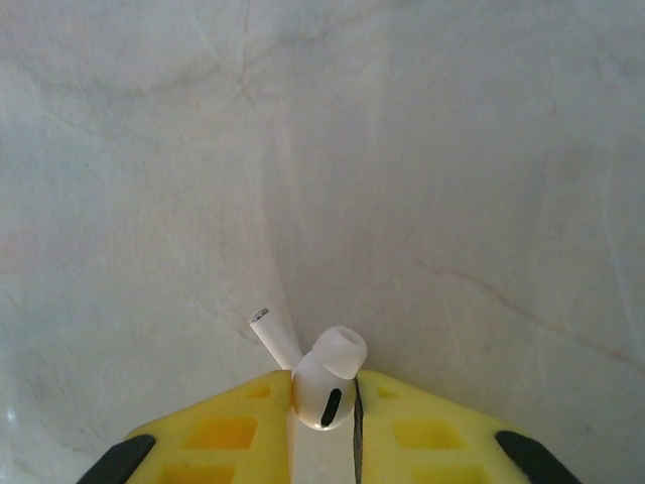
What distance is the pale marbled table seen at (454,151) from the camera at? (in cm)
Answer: 8.0 cm
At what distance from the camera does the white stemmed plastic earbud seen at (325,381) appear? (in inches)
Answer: 3.6 in
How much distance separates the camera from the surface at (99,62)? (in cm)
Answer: 14.0 cm
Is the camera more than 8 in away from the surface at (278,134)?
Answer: no
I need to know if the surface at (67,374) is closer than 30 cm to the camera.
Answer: yes
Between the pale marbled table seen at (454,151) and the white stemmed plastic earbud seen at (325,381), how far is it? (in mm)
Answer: 58 mm
